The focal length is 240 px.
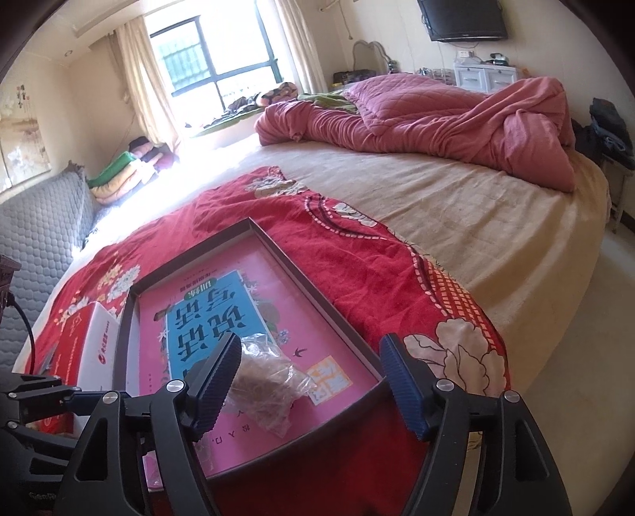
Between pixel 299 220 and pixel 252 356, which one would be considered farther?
pixel 299 220

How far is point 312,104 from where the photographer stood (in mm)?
814

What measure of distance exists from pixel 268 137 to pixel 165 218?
0.647 metres

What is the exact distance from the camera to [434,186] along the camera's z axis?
1.128 feet

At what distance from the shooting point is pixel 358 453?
12.2cm

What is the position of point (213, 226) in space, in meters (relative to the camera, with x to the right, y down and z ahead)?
(-0.189, -0.086, 0.433)

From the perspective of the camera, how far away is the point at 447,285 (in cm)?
18.9

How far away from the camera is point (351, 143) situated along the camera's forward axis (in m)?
0.613

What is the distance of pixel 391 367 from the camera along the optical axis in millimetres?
99

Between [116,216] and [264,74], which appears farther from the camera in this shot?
[264,74]

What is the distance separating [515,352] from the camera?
146 millimetres

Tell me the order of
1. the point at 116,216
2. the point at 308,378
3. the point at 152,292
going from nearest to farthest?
the point at 308,378
the point at 152,292
the point at 116,216

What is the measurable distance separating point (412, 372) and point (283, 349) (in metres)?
0.134

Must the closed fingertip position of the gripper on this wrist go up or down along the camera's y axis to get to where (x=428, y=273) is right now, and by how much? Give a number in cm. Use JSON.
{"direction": "up", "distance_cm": 3.5}

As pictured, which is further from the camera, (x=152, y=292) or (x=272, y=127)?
(x=272, y=127)

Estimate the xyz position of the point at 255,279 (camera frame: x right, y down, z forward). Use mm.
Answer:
(-67, 9, 279)

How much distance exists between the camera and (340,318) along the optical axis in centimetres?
17.4

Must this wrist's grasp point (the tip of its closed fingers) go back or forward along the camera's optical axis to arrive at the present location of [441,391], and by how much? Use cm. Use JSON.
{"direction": "back", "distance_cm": 6.2}

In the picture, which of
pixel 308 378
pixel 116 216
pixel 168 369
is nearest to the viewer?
pixel 308 378

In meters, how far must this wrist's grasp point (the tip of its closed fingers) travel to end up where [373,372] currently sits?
0.059

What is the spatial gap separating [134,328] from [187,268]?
12.1 centimetres

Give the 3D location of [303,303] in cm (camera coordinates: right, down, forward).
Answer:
(-0.9, 3.1, 23.2)

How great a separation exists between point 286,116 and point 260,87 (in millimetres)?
2979

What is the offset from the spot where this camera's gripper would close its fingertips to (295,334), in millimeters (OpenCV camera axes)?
(-16, 18, 77)

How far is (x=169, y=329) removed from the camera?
25.1cm

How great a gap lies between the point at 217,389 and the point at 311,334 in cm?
12.5

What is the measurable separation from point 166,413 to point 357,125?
73.1 cm
